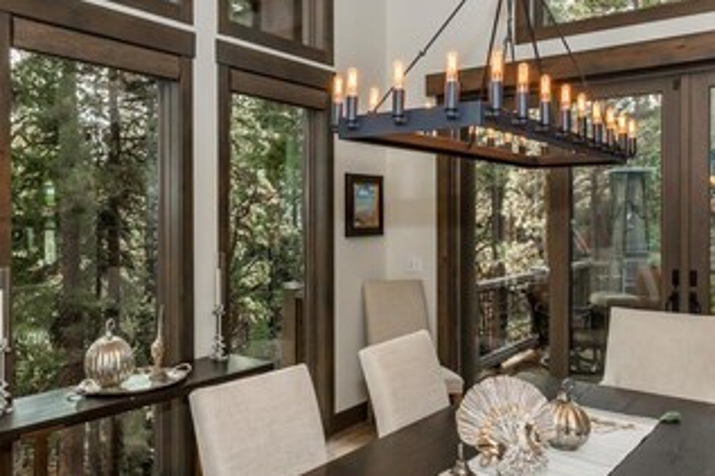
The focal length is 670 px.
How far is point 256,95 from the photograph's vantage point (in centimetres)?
409

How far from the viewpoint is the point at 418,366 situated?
9.57 feet

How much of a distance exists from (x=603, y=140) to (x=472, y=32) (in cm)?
249

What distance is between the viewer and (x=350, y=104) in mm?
2089

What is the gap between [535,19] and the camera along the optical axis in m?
4.58

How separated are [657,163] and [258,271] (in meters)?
2.54

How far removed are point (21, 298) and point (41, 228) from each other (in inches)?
12.7

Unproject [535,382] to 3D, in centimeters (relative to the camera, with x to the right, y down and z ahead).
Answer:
(82, 67, 326)

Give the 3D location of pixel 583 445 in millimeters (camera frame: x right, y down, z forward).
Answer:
(751, 702, 2386)

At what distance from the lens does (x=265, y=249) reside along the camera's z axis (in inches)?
169

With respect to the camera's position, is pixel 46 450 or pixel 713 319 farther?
pixel 713 319

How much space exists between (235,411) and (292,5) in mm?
3256

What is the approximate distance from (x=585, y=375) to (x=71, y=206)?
339cm

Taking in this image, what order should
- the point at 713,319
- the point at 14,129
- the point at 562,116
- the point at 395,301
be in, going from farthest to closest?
the point at 395,301, the point at 713,319, the point at 14,129, the point at 562,116

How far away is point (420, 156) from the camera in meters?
5.16

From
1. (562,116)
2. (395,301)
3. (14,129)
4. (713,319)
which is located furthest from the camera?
(395,301)

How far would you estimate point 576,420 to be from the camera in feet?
7.80

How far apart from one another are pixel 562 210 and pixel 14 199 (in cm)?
337

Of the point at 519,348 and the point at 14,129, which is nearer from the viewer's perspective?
the point at 14,129

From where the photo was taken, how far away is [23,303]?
2.85m

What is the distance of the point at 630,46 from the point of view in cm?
422

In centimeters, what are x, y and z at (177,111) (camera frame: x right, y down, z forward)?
(-98, -68, 349)

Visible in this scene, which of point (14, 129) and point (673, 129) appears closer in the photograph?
point (14, 129)
